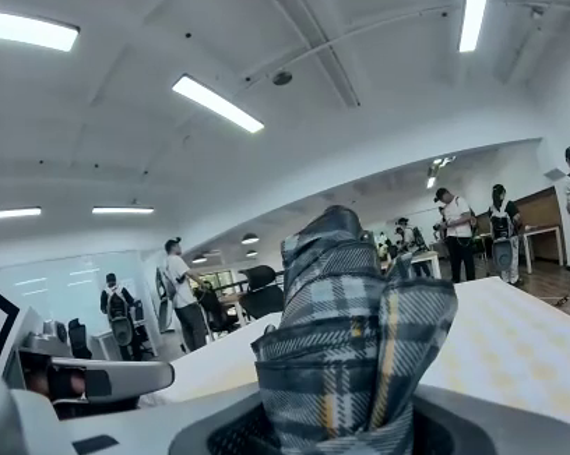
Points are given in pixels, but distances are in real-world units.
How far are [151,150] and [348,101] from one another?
125.20 inches

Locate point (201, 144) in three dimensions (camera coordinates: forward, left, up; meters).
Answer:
(3.594, 1.419, 1.424)

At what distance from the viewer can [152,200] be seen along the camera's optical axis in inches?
190.39

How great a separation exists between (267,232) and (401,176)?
3.254 m

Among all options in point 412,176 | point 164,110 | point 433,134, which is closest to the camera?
point 433,134

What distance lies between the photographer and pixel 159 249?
509.7 cm

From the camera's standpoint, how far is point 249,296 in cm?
140.5

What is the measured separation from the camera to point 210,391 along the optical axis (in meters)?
0.448

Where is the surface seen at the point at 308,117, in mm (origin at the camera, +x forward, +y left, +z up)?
(3211, -305, 1711)

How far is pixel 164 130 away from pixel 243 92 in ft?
4.524

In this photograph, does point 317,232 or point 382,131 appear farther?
point 382,131

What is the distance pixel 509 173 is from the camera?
225.6 centimetres

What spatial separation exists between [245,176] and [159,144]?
153.2 cm

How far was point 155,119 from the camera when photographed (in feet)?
9.406

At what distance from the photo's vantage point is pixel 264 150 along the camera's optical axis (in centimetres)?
364.3

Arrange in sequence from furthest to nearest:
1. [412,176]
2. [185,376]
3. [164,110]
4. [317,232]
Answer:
1. [412,176]
2. [164,110]
3. [185,376]
4. [317,232]

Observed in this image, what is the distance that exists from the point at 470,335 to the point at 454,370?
0.516 ft

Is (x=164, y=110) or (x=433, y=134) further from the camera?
(x=164, y=110)

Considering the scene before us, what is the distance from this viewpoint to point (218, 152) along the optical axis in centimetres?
386.4

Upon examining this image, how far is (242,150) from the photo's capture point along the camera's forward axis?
153.44 inches

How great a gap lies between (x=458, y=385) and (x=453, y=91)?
3.367 metres

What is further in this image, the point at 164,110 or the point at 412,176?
the point at 412,176

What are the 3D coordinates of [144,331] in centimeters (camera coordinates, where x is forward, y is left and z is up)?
(379.8, 302.7, -198.2)
